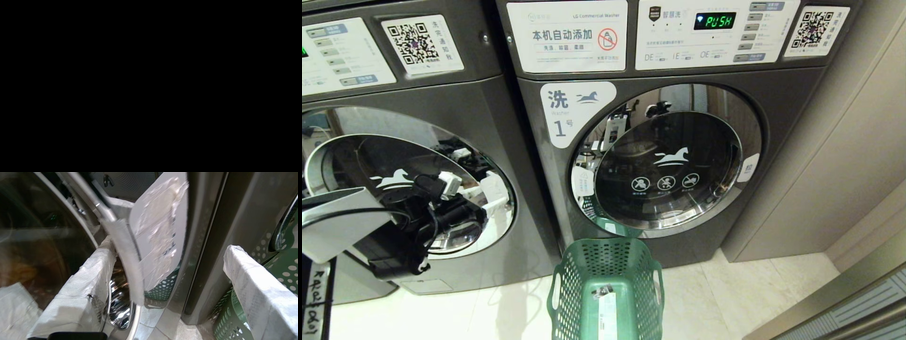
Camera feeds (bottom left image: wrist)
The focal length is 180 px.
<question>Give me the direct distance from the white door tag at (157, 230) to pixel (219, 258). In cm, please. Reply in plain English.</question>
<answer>Around 23.0cm.</answer>
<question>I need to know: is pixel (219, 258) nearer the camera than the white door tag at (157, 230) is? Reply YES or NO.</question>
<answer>NO</answer>
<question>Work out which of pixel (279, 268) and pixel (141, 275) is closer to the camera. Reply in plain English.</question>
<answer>Pixel (141, 275) is nearer the lens.</answer>
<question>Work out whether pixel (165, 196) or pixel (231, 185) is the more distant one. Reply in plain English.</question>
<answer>Looks like pixel (231, 185).</answer>
